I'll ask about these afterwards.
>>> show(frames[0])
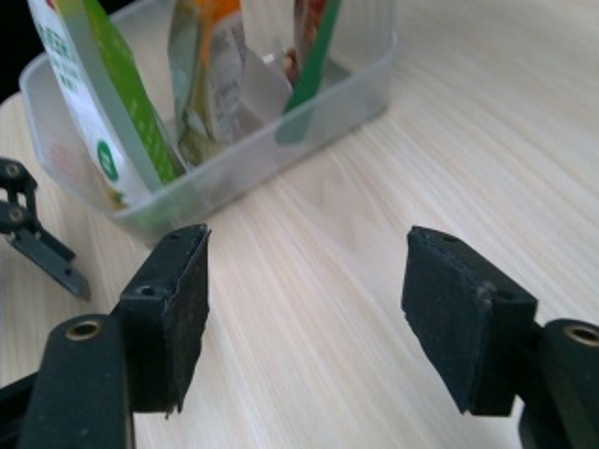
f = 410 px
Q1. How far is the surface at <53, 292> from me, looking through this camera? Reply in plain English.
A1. The surface at <53, 292> is at a depth of 27.7 centimeters.

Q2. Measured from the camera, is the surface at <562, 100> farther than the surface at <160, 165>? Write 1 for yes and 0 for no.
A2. 1

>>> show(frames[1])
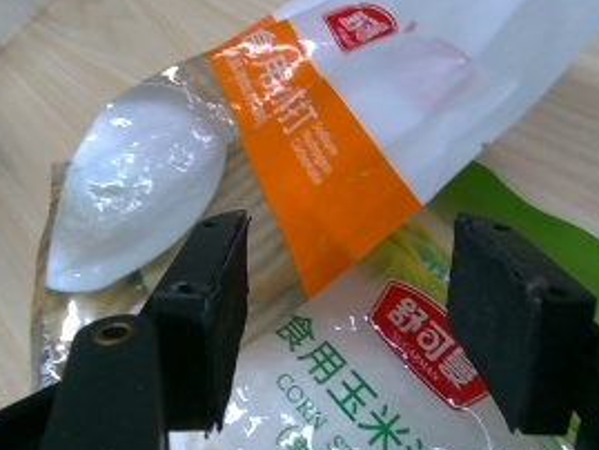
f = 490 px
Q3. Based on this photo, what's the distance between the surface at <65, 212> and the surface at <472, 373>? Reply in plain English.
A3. Between the surface at <65, 212> and the surface at <472, 373>, the distance is 15.2 centimeters.

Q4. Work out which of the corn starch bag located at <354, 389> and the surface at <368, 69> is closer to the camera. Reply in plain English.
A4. Looking at the corn starch bag located at <354, 389> and the surface at <368, 69>, what sits nearer the lens is the corn starch bag located at <354, 389>.

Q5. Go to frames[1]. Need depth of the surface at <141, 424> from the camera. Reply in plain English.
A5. Looking through the camera, the surface at <141, 424> is about 5.2 centimeters away.

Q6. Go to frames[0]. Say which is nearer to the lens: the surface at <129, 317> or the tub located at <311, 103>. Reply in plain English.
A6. In the comparison between the surface at <129, 317> and the tub located at <311, 103>, the closer to the camera is the surface at <129, 317>.

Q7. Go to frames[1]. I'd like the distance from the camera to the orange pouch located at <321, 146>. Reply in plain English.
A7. The orange pouch located at <321, 146> is at a depth of 14.9 centimeters.

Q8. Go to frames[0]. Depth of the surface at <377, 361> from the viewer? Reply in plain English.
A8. From the lens, the surface at <377, 361> is about 21.2 centimeters away.

